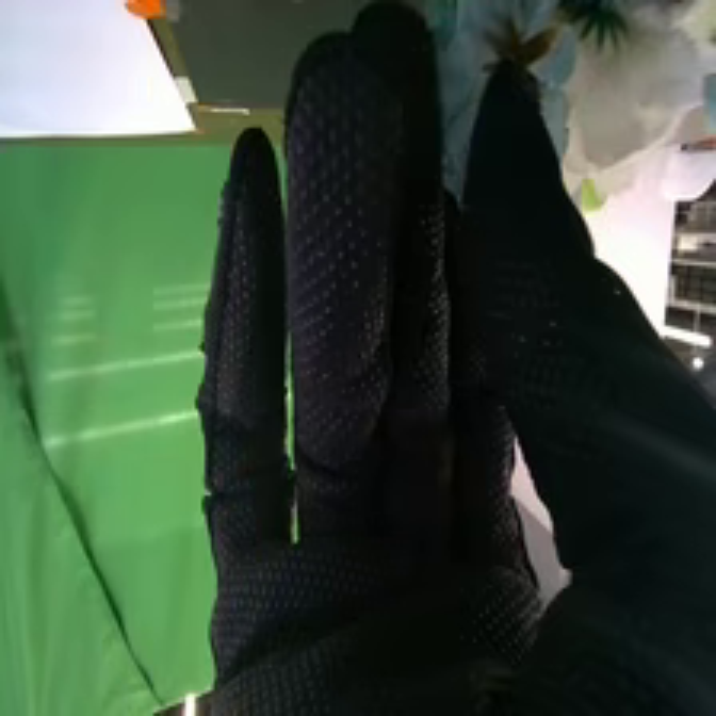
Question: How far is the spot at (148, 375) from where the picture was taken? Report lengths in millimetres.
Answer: That's 1125 mm.

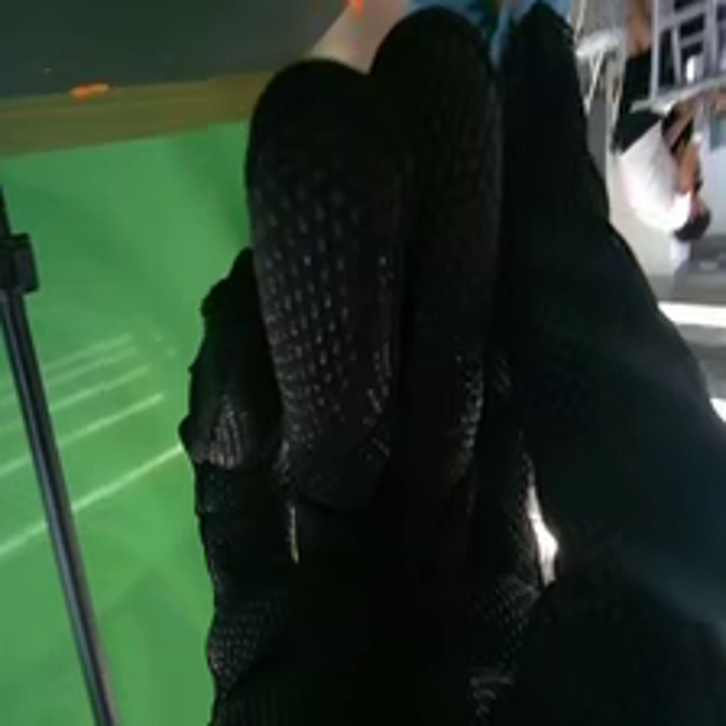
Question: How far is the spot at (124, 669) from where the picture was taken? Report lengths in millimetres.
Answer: That's 1085 mm.

